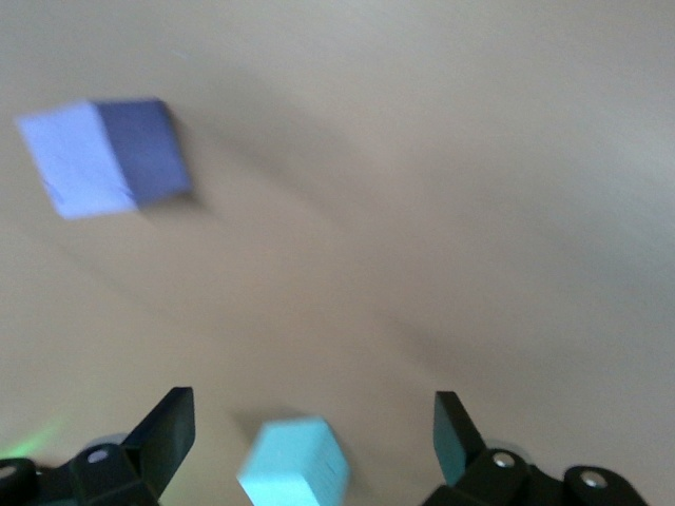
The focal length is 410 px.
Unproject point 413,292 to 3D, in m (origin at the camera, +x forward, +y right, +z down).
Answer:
(0.289, 0.052, 0.025)

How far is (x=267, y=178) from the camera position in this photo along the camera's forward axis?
0.921ft

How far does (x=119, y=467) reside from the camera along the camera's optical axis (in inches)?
3.90

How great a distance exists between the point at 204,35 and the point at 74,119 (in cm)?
9.2

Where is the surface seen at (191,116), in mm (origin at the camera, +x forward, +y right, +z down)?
(276, -101, -96)

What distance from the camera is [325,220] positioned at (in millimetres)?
283

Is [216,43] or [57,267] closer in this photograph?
[216,43]

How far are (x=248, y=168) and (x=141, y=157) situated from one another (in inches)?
2.63

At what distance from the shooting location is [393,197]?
265 millimetres

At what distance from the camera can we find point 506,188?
0.25 meters

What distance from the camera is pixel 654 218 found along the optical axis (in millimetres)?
234

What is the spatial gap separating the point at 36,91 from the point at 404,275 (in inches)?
11.77

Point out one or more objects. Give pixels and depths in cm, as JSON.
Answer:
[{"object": "loose purple block", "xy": [100, 157], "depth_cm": 23.8}]

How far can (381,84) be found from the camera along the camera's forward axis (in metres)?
0.24

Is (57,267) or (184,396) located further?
(57,267)

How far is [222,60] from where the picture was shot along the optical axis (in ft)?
0.84

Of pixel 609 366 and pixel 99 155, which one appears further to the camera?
pixel 609 366

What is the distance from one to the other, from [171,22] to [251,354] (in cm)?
25.1
